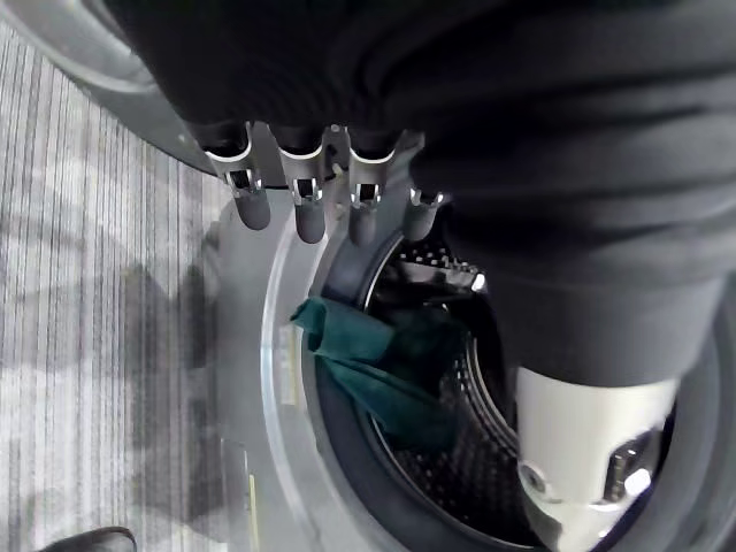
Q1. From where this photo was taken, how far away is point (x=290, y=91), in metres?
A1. 0.064 m

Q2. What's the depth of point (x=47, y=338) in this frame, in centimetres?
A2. 46.1 cm

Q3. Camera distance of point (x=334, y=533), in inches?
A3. 13.5 in

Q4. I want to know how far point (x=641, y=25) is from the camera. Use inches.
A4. 1.4 in

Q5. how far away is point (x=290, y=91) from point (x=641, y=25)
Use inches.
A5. 2.1 in

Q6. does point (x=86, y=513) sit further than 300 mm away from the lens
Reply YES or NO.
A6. YES

